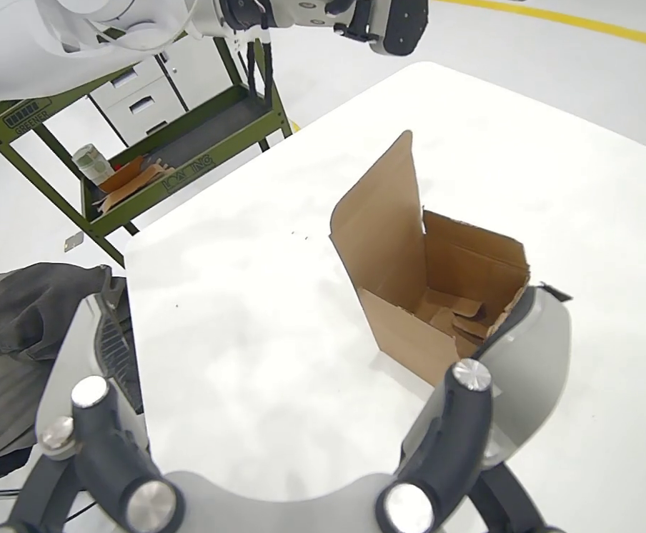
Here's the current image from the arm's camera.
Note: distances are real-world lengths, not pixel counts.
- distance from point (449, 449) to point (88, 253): 195cm
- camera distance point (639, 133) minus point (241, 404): 84cm
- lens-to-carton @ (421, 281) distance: 31cm
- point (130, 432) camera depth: 7cm
